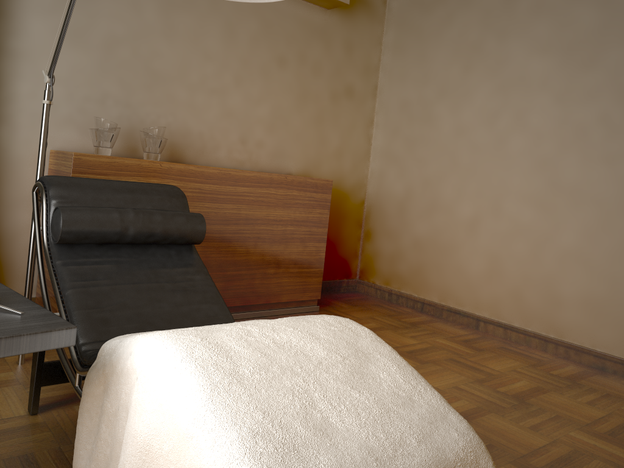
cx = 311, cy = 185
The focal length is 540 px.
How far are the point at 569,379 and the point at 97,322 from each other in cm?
234

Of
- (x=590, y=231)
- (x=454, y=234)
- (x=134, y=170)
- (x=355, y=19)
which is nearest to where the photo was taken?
(x=134, y=170)

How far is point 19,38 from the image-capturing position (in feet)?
9.07

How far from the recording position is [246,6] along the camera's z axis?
3.60 metres

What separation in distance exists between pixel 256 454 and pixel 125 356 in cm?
48

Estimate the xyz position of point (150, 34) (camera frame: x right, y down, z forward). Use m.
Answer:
(-0.96, -0.90, 3.20)

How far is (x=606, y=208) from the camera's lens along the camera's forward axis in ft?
9.98

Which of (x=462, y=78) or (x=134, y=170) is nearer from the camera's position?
(x=134, y=170)

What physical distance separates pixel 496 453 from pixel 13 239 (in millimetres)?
2490

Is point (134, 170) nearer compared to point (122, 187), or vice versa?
point (122, 187)

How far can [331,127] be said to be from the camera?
13.7 ft

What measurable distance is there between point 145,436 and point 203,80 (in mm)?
2670

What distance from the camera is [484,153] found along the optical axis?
3665 mm

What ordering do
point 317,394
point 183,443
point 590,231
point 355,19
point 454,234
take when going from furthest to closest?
1. point 355,19
2. point 454,234
3. point 590,231
4. point 317,394
5. point 183,443

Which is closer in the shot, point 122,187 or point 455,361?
point 122,187

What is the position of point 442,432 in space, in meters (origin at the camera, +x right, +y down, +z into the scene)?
(0.28, 0.53, 1.15)

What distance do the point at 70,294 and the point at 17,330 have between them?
2.17ft

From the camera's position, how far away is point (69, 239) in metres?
1.86

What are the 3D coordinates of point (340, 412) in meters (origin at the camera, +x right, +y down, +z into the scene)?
(0.06, 0.46, 1.09)

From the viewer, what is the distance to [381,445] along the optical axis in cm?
105

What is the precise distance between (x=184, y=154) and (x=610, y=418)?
2643mm

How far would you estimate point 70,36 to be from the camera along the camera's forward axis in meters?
2.92

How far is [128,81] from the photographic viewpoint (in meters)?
3.14
